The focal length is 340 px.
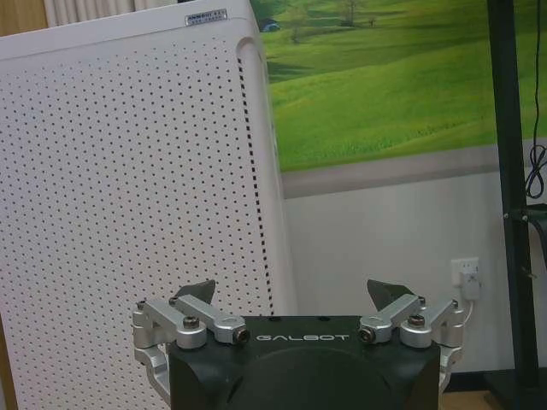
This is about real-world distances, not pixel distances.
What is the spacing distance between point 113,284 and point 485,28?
3.866 feet

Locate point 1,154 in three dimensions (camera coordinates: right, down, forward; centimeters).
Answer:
(-48.9, -10.2, 59.7)

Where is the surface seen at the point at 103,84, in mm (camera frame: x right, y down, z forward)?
(-290, -215, 567)

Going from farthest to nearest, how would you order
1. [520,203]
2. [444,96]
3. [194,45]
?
[444,96] > [520,203] > [194,45]

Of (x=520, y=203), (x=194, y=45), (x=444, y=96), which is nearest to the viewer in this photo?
(x=194, y=45)

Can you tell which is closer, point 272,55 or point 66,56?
point 66,56

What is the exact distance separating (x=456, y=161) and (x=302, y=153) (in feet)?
1.527

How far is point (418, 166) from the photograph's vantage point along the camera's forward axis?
102.9 cm

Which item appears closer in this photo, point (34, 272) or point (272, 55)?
point (34, 272)

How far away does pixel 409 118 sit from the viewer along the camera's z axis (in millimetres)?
1018

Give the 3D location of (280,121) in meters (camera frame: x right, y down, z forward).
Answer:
(0.018, -0.276, 1.046)

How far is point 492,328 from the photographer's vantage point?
1.050 m

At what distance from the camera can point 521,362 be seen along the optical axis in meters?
0.930

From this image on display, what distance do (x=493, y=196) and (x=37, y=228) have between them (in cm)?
116.8

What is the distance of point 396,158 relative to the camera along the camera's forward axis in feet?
3.391

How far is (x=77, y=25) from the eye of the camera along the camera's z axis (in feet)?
1.857

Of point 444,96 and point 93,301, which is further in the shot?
point 444,96

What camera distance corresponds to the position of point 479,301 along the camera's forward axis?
1048mm

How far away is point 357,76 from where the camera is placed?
1.021 m

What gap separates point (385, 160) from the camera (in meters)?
1.037

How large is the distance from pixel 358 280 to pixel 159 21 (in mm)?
882

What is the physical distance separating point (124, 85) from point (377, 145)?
73.8 centimetres

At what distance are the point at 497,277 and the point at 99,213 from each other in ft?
3.635
